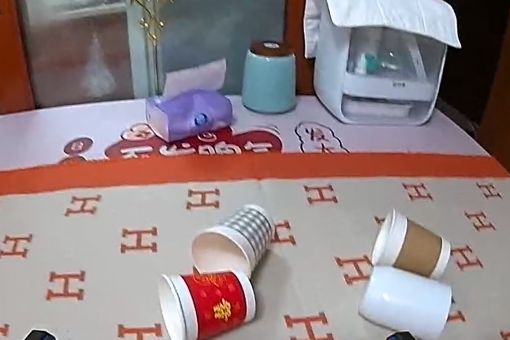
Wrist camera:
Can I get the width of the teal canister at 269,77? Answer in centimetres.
11.0
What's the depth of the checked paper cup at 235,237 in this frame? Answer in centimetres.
38.9
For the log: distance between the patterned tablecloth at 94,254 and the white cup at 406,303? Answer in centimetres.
36.7
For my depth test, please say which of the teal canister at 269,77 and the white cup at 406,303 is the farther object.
teal canister
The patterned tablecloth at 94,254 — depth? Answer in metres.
0.466
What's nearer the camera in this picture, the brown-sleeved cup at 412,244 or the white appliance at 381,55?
brown-sleeved cup
